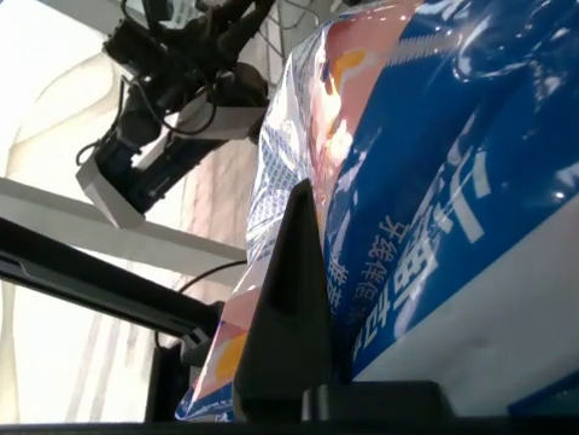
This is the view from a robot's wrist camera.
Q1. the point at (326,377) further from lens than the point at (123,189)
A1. No

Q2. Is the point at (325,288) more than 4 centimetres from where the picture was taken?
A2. Yes

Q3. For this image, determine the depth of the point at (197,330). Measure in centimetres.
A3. Somewhere near 39.4 centimetres.

